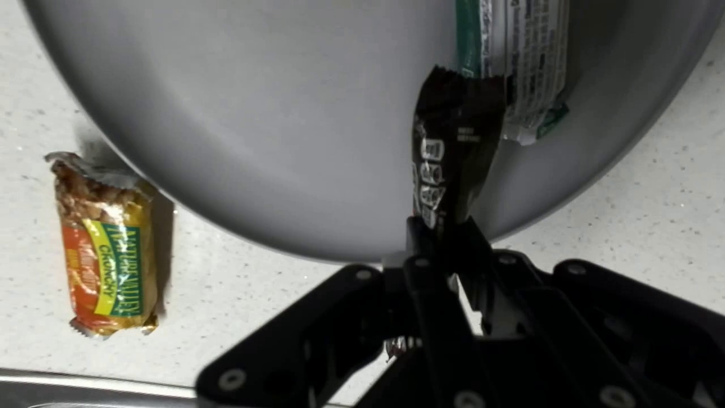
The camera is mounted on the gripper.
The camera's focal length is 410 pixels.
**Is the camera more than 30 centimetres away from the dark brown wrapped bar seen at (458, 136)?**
no

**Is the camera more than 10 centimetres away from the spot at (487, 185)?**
yes

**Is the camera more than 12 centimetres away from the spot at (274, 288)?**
yes

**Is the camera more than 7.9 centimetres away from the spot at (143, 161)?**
yes

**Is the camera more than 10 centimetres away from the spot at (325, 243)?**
yes

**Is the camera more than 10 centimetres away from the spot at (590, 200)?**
yes

